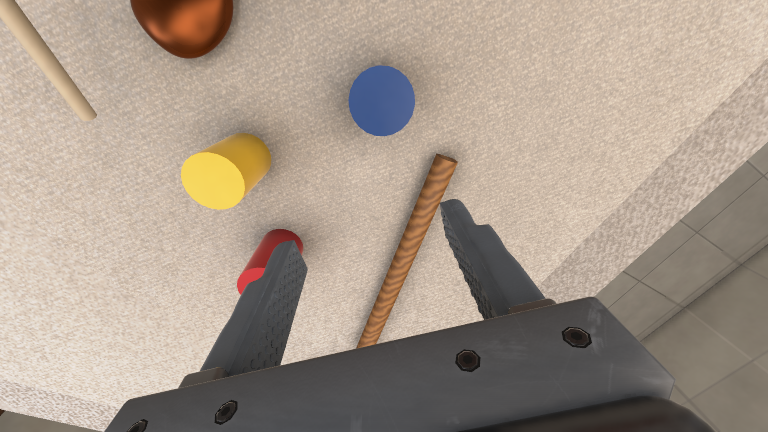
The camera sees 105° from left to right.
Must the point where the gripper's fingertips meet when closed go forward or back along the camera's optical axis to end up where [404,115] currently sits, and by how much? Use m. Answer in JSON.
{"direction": "forward", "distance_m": 0.047}

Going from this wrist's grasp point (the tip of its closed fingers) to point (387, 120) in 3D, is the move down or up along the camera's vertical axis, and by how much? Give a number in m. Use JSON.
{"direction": "up", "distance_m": 0.076}

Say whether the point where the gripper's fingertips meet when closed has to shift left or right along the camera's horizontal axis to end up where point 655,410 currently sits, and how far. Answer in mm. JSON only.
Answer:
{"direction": "right", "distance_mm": 46}

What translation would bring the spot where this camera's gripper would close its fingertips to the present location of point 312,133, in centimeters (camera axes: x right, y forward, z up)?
(-5.8, 11.5, 8.5)

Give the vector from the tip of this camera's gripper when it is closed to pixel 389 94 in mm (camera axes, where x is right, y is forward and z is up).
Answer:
(10, 40, 90)

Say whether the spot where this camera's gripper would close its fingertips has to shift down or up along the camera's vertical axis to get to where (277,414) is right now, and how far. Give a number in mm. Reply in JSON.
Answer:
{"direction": "down", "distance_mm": 28}

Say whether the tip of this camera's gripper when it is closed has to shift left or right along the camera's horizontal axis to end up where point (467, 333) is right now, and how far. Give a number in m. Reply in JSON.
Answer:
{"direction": "right", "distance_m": 0.025}

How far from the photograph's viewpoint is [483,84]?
257 millimetres

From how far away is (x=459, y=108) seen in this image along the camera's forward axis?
26.5cm

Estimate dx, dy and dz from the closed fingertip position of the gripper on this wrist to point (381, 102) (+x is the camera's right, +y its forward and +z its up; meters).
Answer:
(0.005, 0.042, 0.086)

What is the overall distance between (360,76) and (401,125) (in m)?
0.041

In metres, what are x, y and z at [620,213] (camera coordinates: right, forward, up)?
(0.258, 0.325, 0.003)

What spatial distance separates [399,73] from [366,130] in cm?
4.1

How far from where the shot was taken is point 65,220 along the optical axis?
296 mm

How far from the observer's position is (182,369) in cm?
40.0

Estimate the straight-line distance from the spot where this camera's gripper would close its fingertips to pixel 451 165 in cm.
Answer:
14.5

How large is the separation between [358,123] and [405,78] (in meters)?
0.042

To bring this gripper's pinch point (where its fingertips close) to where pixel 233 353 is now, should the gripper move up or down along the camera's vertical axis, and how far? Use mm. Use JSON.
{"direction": "down", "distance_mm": 32}

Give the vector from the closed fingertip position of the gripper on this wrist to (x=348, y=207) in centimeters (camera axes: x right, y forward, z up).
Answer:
(-2.9, 14.9, 2.0)

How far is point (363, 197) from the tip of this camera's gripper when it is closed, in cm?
14.9
